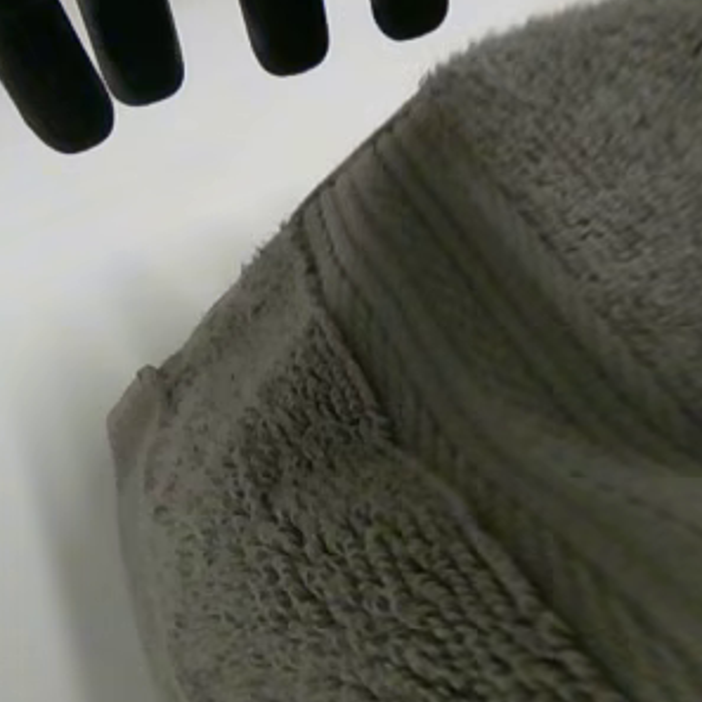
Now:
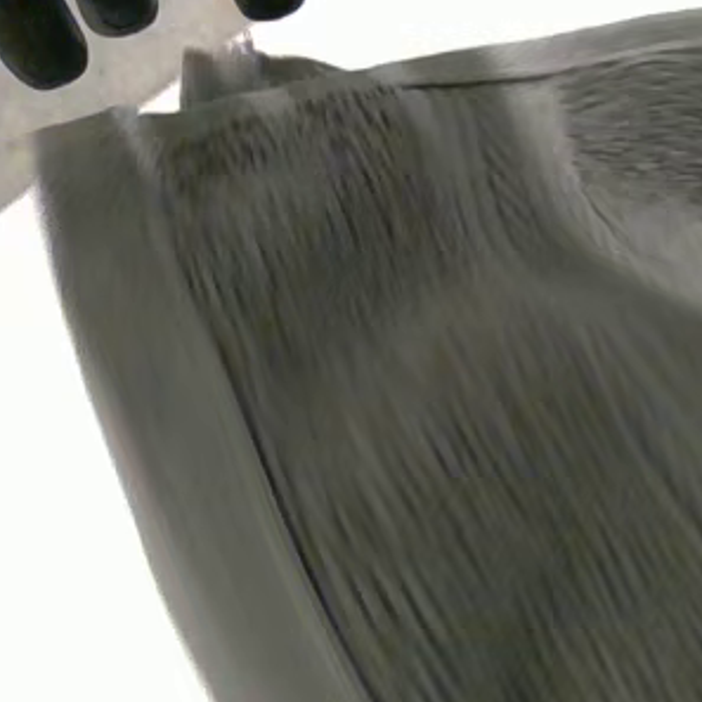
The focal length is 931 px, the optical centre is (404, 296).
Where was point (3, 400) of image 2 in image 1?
out of view
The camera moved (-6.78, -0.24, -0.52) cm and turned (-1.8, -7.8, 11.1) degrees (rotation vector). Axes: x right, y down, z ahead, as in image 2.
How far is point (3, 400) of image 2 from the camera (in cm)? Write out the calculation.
In image 1: out of view, so can't triangulate
Depth ≈ 45.2 cm
